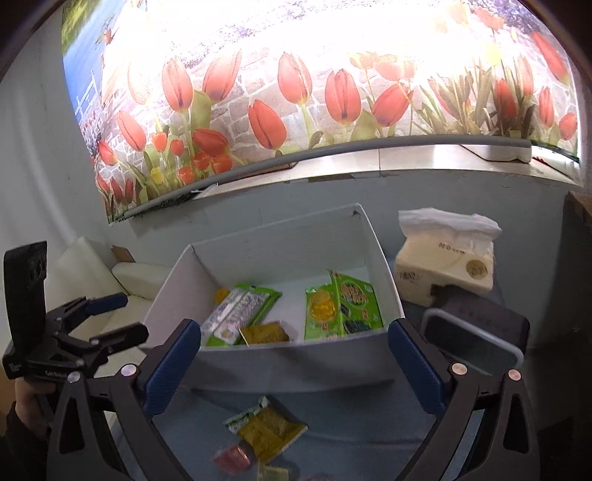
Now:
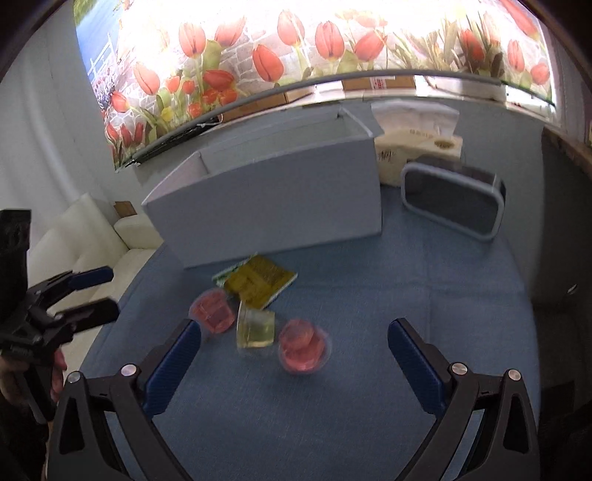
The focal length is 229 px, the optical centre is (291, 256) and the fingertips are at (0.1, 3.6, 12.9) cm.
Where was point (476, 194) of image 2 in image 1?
[501, 350]
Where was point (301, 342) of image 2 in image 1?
out of view
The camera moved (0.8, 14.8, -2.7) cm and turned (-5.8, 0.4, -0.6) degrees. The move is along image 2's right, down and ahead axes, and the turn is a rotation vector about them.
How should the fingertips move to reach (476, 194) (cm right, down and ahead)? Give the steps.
Match in image 1: (501, 350)
Lens distortion: too large to triangulate
Depth by eye: about 17.9 cm
Right of the camera: about 19.9 cm
Down from the camera: about -6.8 cm
From the fingertips = (right, down, depth) - fingertips = (19.9, -6.8, 17.9) - (0.1, 3.6, 12.9) = (19.8, -10.4, 5.0) cm
Between the fingers? no
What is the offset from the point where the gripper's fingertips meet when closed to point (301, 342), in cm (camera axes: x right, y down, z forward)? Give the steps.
Match in image 1: out of view, so can't triangulate
Depth by eye: about 16.8 cm
Right of the camera: about 0.8 cm
Down from the camera: about 6.6 cm
From the fingertips = (right, down, depth) - fingertips = (0.8, 6.6, 16.8) - (0.1, 3.6, 12.9) = (0.7, 3.0, 3.9) cm
Between the fingers? no
